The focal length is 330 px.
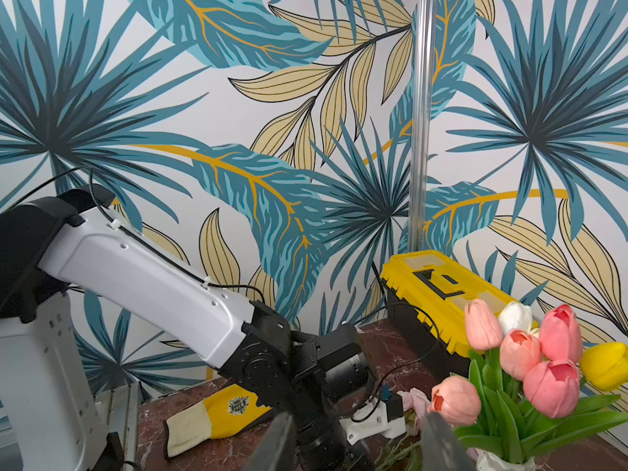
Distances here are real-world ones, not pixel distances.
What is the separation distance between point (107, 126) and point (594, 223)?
0.859m

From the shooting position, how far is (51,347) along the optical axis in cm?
35.5

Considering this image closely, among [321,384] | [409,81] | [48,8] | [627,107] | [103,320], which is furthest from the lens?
[409,81]

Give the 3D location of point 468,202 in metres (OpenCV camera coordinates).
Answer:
(0.381, -0.076, 0.758)

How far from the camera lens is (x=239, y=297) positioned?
0.385 metres

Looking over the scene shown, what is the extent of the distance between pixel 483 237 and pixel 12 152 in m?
0.892

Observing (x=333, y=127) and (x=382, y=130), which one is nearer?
(x=333, y=127)

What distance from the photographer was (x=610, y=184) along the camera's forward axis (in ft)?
1.584

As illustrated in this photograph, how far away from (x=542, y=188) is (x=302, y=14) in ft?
1.907

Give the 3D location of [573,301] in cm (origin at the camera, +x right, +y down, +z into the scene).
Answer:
(49.5, 11.7, 55.8)

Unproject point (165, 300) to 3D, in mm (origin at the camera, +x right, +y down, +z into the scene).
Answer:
(-138, 57, 330)

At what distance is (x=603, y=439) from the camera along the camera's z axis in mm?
502

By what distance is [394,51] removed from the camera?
77.9 cm

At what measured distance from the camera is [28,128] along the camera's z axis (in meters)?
0.579

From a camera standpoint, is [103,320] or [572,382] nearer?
[572,382]

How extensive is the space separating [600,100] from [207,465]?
85.4 centimetres

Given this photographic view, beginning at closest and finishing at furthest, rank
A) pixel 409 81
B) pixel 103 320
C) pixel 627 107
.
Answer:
pixel 627 107, pixel 103 320, pixel 409 81

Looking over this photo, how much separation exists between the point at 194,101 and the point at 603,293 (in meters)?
0.812

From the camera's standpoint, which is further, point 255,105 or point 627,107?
point 255,105

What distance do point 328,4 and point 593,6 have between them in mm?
481

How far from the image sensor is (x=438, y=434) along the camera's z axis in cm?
7.8

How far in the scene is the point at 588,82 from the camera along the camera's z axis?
1.624 feet

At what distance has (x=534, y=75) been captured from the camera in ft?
1.883
